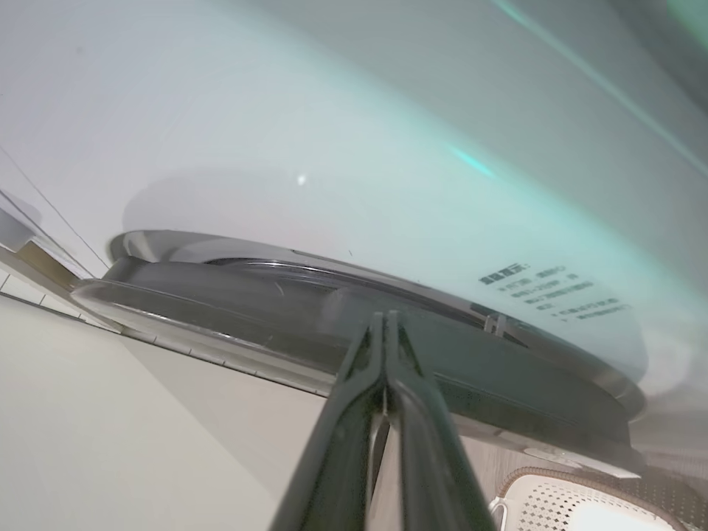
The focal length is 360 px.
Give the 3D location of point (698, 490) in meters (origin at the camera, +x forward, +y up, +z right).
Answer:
(0.408, -0.302, 0.465)

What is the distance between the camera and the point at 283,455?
113.8cm

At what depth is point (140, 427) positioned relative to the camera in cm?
99.9

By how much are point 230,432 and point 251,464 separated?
0.122m

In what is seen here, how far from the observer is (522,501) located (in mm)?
540

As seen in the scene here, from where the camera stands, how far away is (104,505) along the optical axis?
2.967ft

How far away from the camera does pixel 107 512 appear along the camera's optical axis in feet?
2.976

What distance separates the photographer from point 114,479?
891mm

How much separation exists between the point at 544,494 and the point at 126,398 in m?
1.054

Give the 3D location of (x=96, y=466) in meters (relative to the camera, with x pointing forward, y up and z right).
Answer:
(0.889, -0.500, -0.643)

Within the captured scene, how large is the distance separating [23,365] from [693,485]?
54.58 inches

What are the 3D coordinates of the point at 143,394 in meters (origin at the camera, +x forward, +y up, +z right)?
(1.027, -0.366, -0.591)

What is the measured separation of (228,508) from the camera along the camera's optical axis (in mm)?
1028

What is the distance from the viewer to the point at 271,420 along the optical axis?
115.6 cm

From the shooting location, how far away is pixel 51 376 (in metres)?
0.939

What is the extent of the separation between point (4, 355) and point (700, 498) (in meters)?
1.420
